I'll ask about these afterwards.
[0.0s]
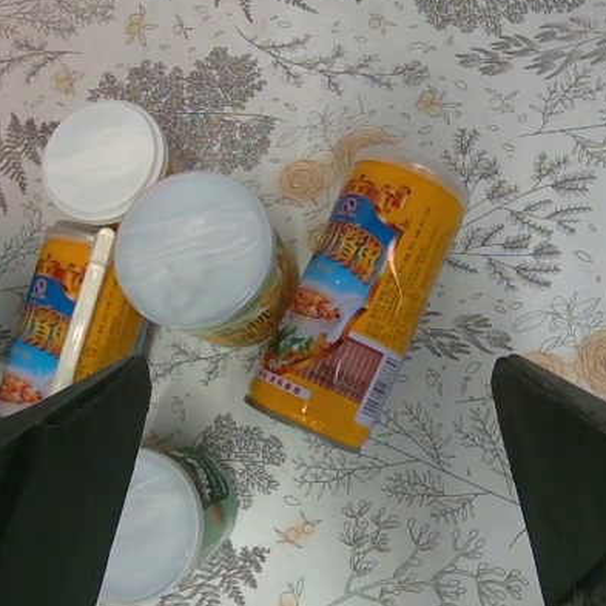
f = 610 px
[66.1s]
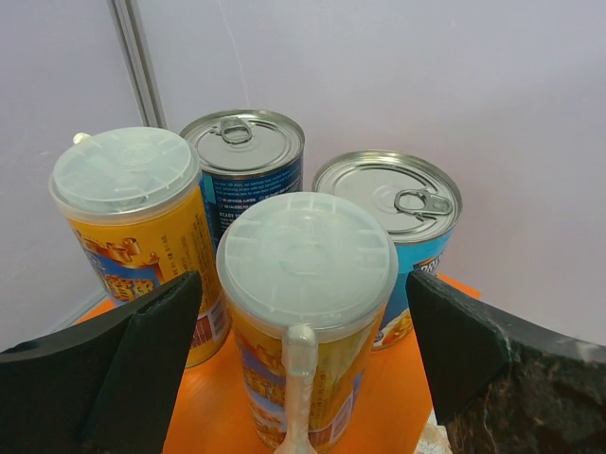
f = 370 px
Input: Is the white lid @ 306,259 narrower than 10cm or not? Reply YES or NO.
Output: YES.
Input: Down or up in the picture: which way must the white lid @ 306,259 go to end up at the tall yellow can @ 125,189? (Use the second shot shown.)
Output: Up.
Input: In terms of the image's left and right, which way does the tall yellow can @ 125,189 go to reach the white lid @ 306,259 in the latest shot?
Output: Right.
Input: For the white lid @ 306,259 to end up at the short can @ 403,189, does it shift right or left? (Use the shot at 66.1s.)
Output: Right.
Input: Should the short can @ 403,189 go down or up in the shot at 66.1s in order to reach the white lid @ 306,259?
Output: Down.
